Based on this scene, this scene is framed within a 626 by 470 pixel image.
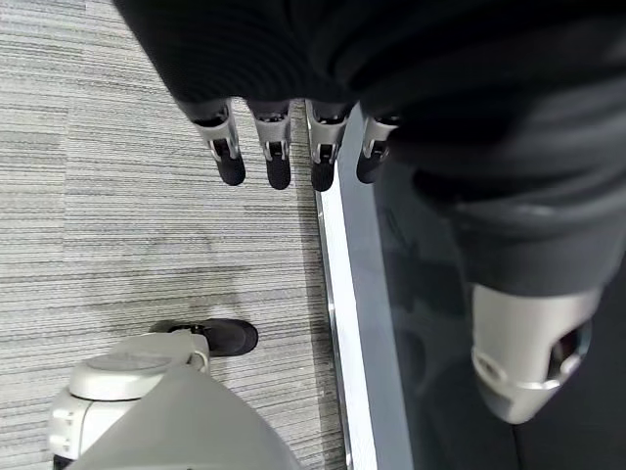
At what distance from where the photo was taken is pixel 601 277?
6.0 centimetres

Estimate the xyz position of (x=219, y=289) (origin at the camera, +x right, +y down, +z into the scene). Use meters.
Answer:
(-0.182, 0.067, 0.555)

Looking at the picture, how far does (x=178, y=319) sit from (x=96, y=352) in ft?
0.42

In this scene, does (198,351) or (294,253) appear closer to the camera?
(198,351)

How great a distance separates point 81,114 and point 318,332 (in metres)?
0.59

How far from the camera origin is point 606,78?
4.2cm

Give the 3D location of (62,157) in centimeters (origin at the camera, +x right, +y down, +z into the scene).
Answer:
(-44.9, -16.6, 53.4)

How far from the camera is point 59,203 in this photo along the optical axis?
521 millimetres

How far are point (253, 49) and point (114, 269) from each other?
570 millimetres

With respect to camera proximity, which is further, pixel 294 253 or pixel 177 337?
pixel 294 253

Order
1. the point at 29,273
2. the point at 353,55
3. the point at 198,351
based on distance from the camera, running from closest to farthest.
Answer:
1. the point at 353,55
2. the point at 198,351
3. the point at 29,273

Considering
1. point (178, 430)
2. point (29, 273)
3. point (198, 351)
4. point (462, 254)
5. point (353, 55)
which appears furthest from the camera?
point (29, 273)

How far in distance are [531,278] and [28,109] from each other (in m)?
0.77

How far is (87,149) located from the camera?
0.55m

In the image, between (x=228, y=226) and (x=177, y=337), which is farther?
(x=228, y=226)

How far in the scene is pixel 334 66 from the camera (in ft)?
0.20

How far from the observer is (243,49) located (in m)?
0.07

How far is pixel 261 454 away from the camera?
0.366 feet

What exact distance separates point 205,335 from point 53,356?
230 millimetres

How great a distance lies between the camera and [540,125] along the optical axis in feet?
0.16

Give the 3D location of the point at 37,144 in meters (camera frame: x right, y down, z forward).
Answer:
(-0.486, -0.186, 0.526)

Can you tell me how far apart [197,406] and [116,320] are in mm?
464

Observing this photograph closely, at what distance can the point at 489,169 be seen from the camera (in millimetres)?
56
